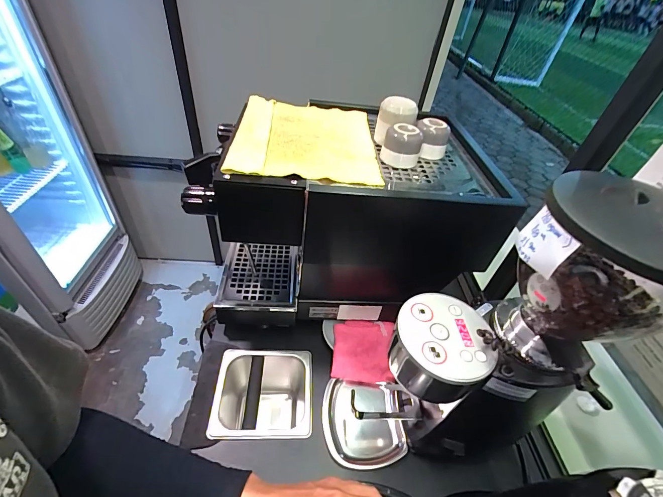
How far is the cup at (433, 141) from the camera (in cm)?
55.3
